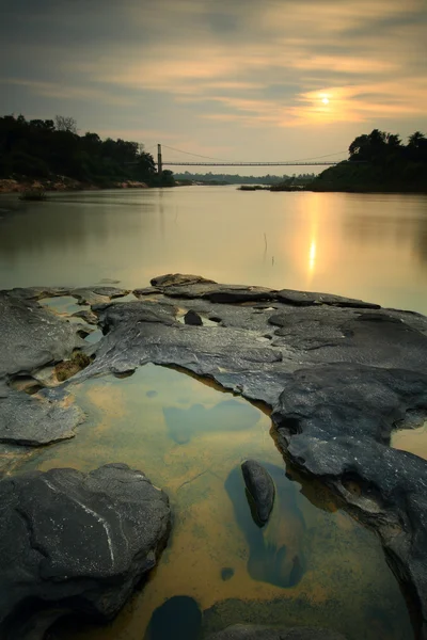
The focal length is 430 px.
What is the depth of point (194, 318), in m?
4.641
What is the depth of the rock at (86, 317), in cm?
509.4
